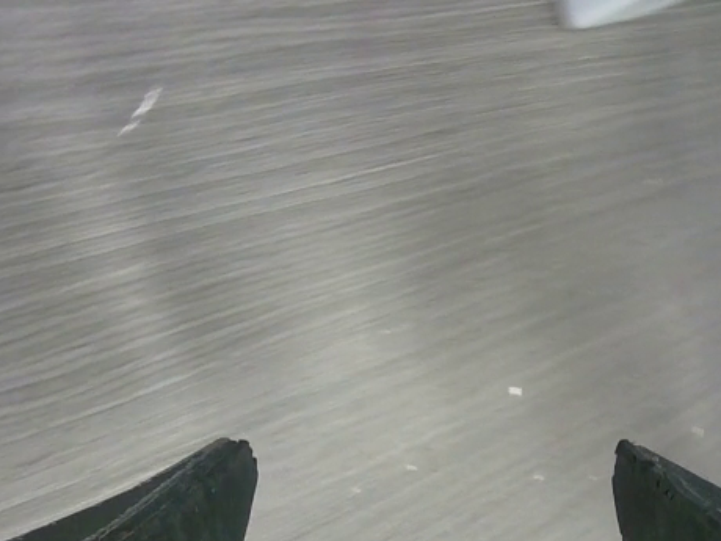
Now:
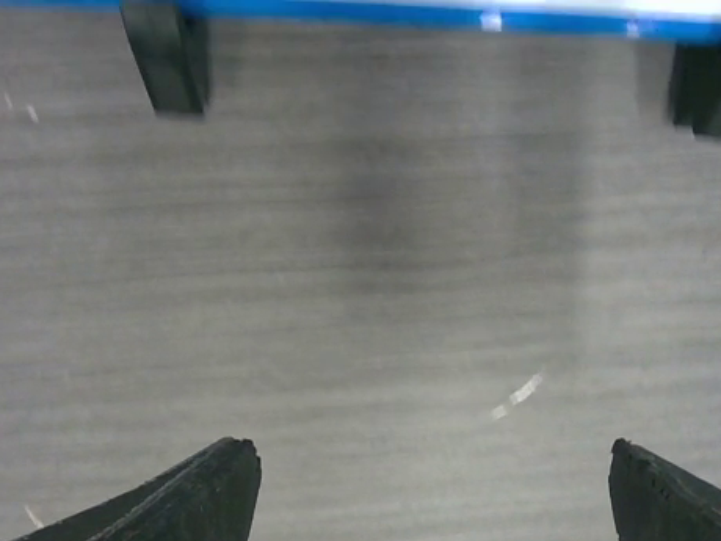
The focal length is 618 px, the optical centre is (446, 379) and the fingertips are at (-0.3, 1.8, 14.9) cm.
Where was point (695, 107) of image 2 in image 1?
out of view
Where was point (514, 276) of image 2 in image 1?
out of view
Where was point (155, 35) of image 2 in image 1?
out of view
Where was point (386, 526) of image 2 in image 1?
[54, 265]
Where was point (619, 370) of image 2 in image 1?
[227, 77]
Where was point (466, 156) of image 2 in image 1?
out of view
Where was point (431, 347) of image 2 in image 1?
[35, 66]
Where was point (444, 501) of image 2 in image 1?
[105, 229]
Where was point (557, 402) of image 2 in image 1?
[183, 110]
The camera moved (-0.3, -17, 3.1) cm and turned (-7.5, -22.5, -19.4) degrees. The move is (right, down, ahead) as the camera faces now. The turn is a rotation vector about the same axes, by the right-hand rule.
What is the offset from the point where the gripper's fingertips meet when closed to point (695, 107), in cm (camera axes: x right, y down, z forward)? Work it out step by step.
Match in image 1: out of view, so can't triangulate
Depth by eye ≈ 17.9 cm
Right of the camera ≈ 7.3 cm
Down from the camera ≈ -8.0 cm
From the fingertips = (right, down, depth) - fingertips = (7.3, -8.0, 17.9) - (-0.3, 1.8, 14.9) = (7.6, -9.8, 3.0) cm
If I closed now, would that point be between the fingertips? no
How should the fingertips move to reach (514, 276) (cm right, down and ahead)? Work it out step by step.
Match in image 1: out of view, so can't triangulate
Depth by eye ≈ 20.8 cm
Right of the camera = (x - centre x) × depth / focal length = (514 - 446) × 20.8 / 618 = 2.3 cm
Down from the camera = (y - centre y) × depth / focal length = (276 - 379) × 20.8 / 618 = -3.5 cm
From the fingertips = (right, down, depth) - fingertips = (2.3, -3.5, 20.8) - (-0.3, 1.8, 14.9) = (2.6, -5.3, 5.9) cm
If I closed now, would that point be between the fingertips? no
